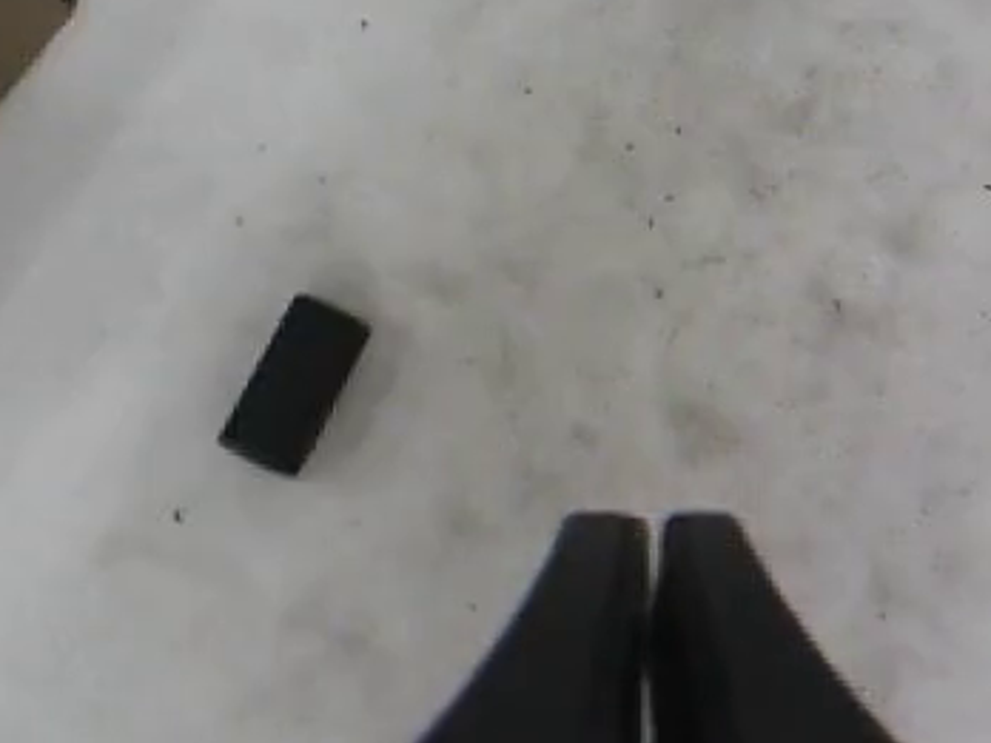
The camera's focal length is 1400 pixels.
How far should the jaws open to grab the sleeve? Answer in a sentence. The sleeve is approximately 1.7 cm in width.
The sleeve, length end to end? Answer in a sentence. The overall length of the sleeve works out to 3.5 cm.
